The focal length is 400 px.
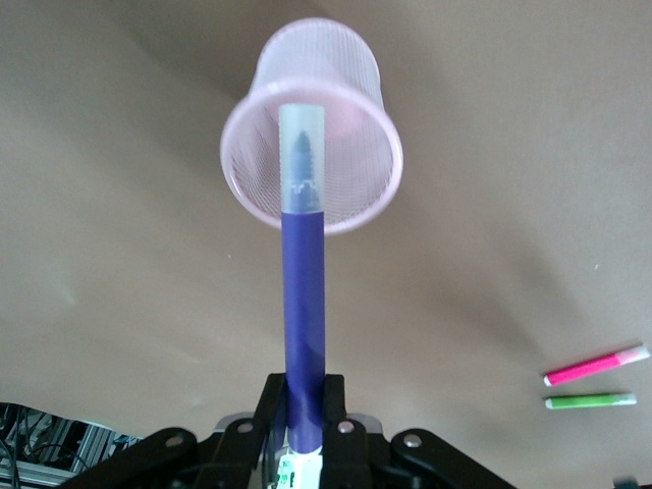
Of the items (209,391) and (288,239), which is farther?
(209,391)

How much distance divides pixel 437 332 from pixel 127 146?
0.380m

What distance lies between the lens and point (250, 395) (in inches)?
23.98

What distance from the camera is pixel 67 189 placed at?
1.063ft

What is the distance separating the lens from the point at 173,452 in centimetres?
10.4

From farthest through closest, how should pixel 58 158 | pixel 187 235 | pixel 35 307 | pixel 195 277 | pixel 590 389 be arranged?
pixel 590 389, pixel 35 307, pixel 195 277, pixel 187 235, pixel 58 158

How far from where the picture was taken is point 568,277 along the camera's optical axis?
0.406 m

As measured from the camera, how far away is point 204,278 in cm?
40.6

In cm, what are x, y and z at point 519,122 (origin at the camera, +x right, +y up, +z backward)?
(13.6, 9.1, -28.2)

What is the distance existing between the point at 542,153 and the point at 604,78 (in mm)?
60

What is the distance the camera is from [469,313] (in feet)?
1.476

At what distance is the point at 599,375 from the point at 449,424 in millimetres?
262

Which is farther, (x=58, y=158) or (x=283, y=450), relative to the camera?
(x=58, y=158)

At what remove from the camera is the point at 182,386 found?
586mm

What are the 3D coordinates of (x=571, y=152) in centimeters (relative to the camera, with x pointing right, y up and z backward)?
(18.5, 7.4, -30.0)

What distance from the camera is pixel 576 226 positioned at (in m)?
0.355

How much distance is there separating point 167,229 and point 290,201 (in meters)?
0.260

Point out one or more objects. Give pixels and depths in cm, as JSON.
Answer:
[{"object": "purple pen", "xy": [304, 295], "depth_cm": 14.1}, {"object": "magenta pen", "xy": [596, 368], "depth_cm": 50.6}]
